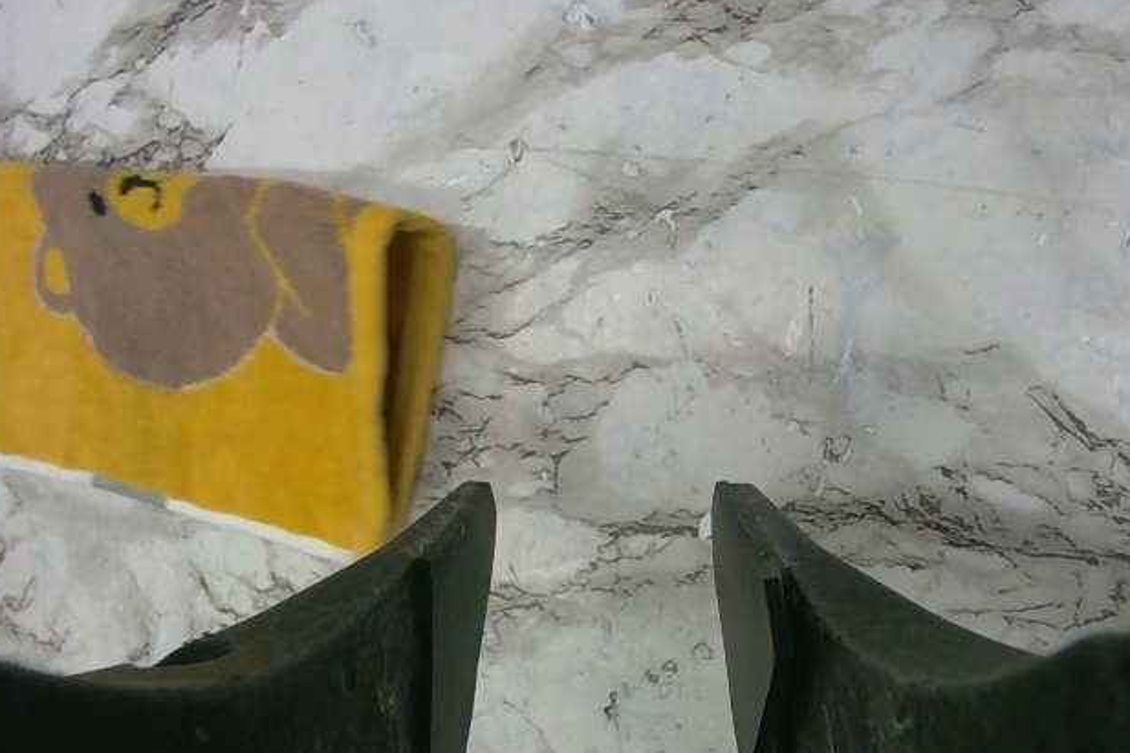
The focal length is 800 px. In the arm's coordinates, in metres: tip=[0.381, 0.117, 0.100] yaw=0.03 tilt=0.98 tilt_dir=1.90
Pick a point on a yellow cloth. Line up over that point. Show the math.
Yellow cloth: pixel (163, 330)
Spot straight below the gripper: (735, 473)
Gap right in the picture ≈ -0.221 m
Gap up in the picture ≈ 0.053 m
Picture right, in the arm's axes = (cos(yaw), sin(yaw)) = (cos(0.03), sin(0.03)) = (1.000, 0.030)
Picture up, in the arm's axes = (-sin(yaw), cos(yaw)) = (-0.030, 1.000)
Move = gap right × picture right + gap up × picture up = -0.221 × (1.000, 0.030) + 0.053 × (-0.030, 1.000) = (-0.223, 0.046) m
Target = tip + move = (0.381, 0.117) + (-0.223, 0.046) = (0.158, 0.163) m
Distance to move = √((-0.223)² + 0.046²) = 0.228 m
Already lined up (within 0.02 m)? 0.228 ≥ 0.02, so no
